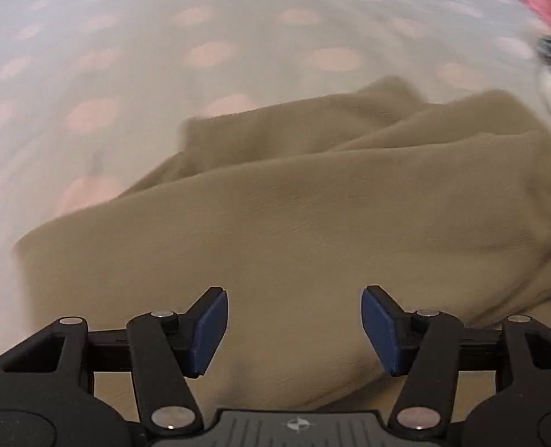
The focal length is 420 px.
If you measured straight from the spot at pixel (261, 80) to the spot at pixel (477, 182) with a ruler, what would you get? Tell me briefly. Estimated: 311 mm.
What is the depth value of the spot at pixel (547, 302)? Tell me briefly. Estimated at 290 mm.
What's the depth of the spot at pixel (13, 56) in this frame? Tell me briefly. 602 mm, roughly.
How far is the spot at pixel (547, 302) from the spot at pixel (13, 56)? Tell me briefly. Best guess: 847 mm.
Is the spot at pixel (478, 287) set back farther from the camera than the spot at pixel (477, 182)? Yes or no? No.
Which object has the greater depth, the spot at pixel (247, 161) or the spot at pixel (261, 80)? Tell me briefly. Probably the spot at pixel (261, 80).
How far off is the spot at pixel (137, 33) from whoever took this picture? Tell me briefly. 607 mm or so.
